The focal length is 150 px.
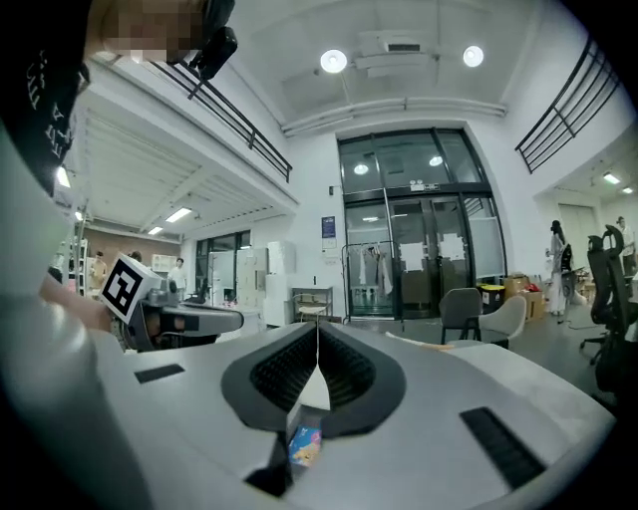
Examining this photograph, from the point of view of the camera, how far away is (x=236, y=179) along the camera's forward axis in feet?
6.254

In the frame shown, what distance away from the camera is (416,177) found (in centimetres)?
280.5

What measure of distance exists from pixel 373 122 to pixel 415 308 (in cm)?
426.0

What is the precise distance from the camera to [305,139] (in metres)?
3.549

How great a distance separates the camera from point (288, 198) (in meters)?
3.037

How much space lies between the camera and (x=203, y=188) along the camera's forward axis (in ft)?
7.663

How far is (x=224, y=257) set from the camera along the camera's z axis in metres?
4.411

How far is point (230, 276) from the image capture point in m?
4.193

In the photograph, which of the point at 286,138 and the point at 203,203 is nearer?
the point at 203,203

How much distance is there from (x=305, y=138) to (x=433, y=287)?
15.267 feet

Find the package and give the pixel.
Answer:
(304,445)

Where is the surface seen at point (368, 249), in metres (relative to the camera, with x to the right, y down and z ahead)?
(0.882, -0.018, 2.628)

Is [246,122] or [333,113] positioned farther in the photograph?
[333,113]

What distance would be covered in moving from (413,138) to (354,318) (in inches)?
175.06

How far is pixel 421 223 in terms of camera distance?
2.654 metres

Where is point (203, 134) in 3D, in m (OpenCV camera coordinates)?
(-1.308, -1.316, 1.214)

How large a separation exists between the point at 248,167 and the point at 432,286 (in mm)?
3762
